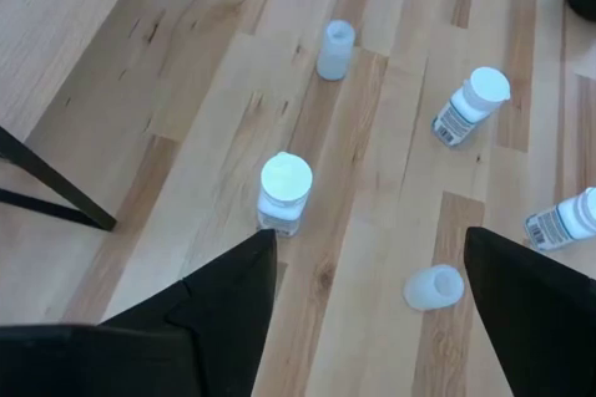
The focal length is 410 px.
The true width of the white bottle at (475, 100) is 0.035 metres.
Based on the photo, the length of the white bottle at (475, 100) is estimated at 0.090 metres.
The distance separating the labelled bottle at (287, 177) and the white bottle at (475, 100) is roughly 0.192 metres.
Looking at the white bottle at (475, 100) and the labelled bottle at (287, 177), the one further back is the white bottle.
